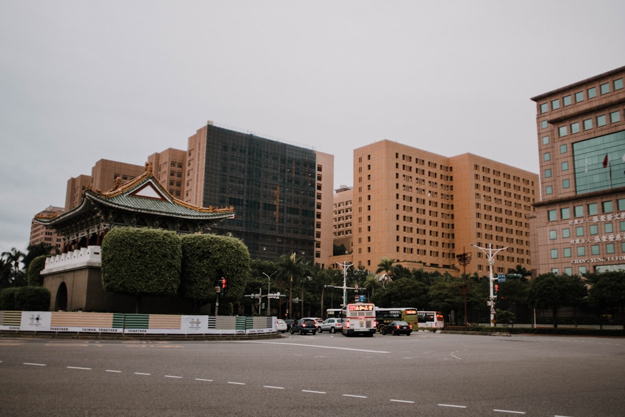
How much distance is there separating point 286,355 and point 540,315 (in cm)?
5531

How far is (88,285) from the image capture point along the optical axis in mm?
40219

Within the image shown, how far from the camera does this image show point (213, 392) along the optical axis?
33.1 feet

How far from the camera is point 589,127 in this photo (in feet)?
239

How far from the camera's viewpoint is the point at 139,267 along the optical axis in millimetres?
36781

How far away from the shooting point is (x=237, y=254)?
41.0 meters

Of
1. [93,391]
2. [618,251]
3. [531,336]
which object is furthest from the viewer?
[618,251]

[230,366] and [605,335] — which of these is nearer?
[230,366]

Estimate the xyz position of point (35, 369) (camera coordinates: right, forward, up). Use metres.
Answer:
(-6.96, 12.99, -4.04)

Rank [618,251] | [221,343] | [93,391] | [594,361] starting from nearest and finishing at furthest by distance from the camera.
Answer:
[93,391]
[594,361]
[221,343]
[618,251]

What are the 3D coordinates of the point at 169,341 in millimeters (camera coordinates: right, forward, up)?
(-8345, 30219, -7769)

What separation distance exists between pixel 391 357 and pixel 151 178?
32.2 metres

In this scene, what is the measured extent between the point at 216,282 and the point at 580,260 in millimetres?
53506

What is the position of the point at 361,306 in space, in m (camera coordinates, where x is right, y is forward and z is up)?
(4.05, 42.25, -7.98)

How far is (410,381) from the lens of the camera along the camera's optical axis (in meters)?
12.5

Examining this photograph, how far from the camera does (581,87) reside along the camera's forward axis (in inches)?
2940

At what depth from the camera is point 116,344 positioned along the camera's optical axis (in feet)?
82.6

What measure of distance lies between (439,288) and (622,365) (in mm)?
53116

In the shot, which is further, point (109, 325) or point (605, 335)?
point (605, 335)

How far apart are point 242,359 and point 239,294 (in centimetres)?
2344

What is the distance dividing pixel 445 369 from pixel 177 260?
27.0 metres

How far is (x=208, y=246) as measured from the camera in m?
40.0

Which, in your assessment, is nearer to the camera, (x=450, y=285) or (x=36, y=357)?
(x=36, y=357)
